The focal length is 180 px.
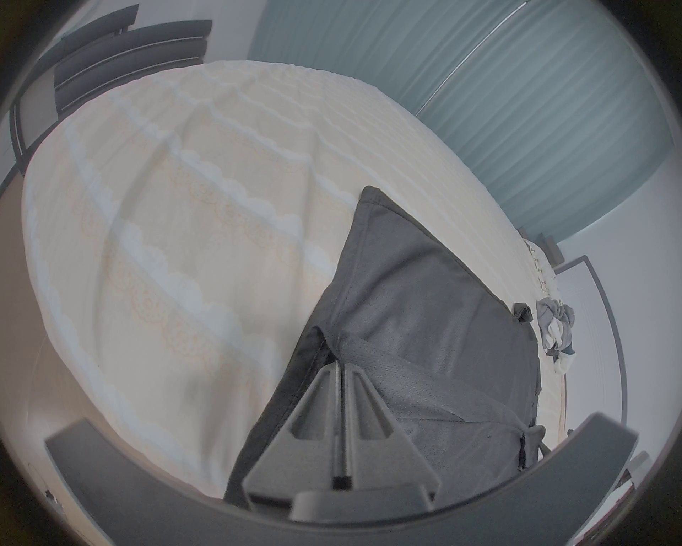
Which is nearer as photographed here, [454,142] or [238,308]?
[238,308]

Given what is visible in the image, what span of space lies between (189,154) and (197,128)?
0.049 m

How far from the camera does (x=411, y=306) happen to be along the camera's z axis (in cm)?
15.3

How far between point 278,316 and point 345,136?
0.285 meters

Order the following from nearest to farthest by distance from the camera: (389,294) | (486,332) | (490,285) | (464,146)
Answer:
1. (389,294)
2. (486,332)
3. (490,285)
4. (464,146)

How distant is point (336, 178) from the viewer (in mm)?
188

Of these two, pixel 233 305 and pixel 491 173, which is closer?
pixel 233 305

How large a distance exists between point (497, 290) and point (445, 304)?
233 mm

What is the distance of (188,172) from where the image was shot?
0.358ft

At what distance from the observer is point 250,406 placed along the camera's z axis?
0.260ft

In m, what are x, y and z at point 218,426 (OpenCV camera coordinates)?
(-0.063, 0.080, 0.067)

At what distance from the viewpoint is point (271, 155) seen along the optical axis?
0.516ft

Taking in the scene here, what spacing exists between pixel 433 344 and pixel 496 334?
0.589 feet

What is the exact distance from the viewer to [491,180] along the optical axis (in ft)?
3.661

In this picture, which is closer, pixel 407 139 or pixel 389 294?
pixel 389 294

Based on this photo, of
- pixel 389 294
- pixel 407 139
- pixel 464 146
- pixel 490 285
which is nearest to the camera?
pixel 389 294

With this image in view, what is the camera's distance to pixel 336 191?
0.179m

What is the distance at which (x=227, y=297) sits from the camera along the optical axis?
0.313 ft

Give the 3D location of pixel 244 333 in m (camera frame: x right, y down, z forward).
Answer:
(-0.053, 0.034, 0.093)

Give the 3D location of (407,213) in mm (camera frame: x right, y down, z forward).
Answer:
(78, -69, 203)

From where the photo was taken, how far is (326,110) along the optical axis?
0.894 feet

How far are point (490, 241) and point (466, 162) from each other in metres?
1.186

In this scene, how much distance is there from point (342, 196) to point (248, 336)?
0.500 feet
